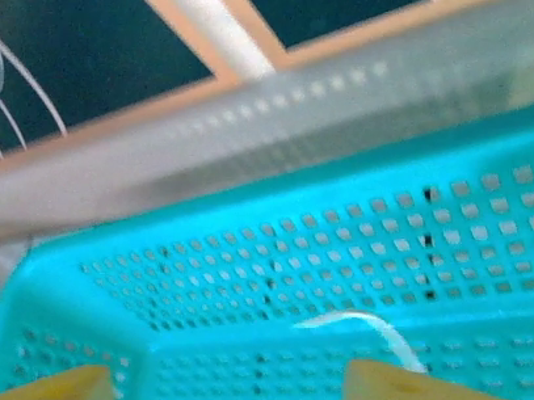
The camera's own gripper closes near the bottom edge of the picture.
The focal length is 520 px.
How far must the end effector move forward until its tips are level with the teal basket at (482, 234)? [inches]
4.5 inches
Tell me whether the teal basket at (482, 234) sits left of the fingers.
no
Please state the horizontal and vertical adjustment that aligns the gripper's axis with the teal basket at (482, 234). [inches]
4.2 inches right / 1.3 inches down
